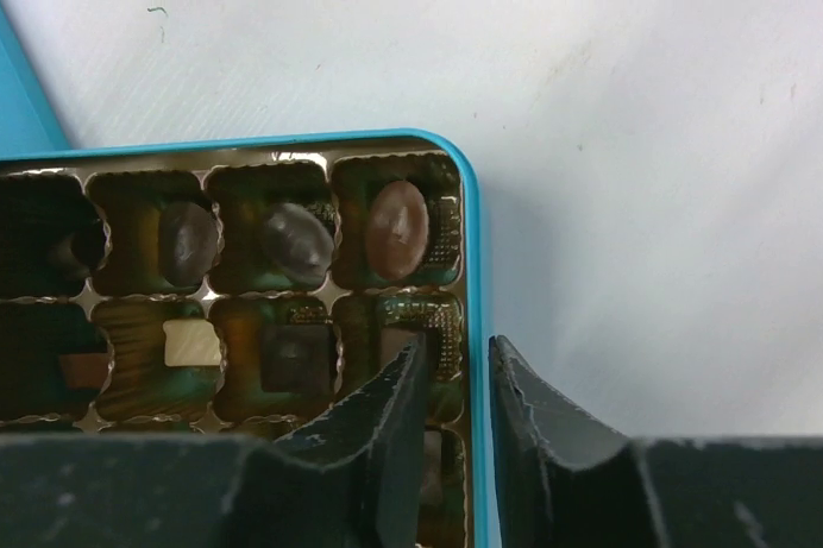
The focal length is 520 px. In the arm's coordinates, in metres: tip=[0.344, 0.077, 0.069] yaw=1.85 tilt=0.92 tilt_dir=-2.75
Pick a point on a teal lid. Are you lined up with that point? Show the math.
Teal lid: pixel (11, 127)
Going straight down, the gripper lands at: (460, 343)
Gap right in the picture ≈ -0.226 m
Gap up in the picture ≈ 0.096 m
Picture right, in the arm's axes = (cos(yaw), sin(yaw)) = (cos(1.85), sin(1.85)) = (-0.276, 0.961)
Picture up, in the arm's axes = (-sin(yaw), cos(yaw)) = (-0.961, -0.276)
Move = gap right · picture right + gap up · picture up = -0.226 · (-0.276, 0.961) + 0.096 · (-0.961, -0.276) = (-0.030, -0.244) m
Target = tip + move = (0.344, 0.077) + (-0.030, -0.244) = (0.314, -0.167) m
Length of the move = √((-0.030)² + (-0.244)²) = 0.246 m
Lined up (within 0.02 m)? 0.246 ≥ 0.02, so no
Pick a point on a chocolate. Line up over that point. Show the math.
Chocolate: pixel (396, 232)
Going straight down, the gripper lands at: (460, 343)
Gap right in the picture ≈ -0.022 m
Gap up in the picture ≈ 0.034 m
Picture right, in the arm's axes = (cos(yaw), sin(yaw)) = (cos(1.85), sin(1.85)) = (-0.276, 0.961)
Picture up, in the arm's axes = (-sin(yaw), cos(yaw)) = (-0.961, -0.276)
Move = gap right · picture right + gap up · picture up = -0.022 · (-0.276, 0.961) + 0.034 · (-0.961, -0.276) = (-0.027, -0.031) m
Target = tip + move = (0.344, 0.077) + (-0.027, -0.031) = (0.317, 0.046) m
Length of the move = √((-0.027)² + (-0.031)²) = 0.041 m
Lined up before moving (within 0.02 m)? 0.041 ≥ 0.02, so no
